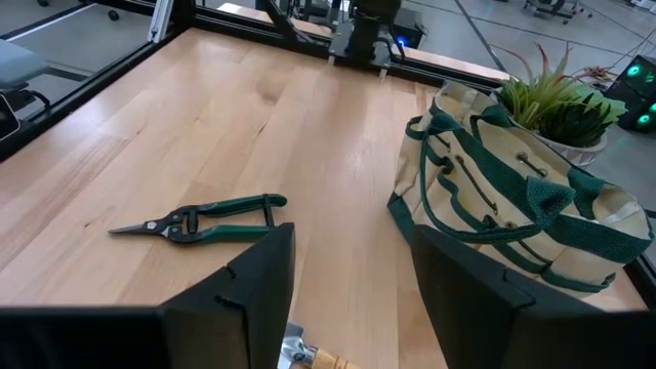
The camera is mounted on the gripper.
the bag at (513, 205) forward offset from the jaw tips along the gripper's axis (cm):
10.7
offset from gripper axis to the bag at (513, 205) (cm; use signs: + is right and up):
11.4, -3.5
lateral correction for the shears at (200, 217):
left
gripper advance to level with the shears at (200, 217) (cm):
20.5
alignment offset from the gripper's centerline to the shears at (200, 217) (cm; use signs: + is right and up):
-13.7, -9.3
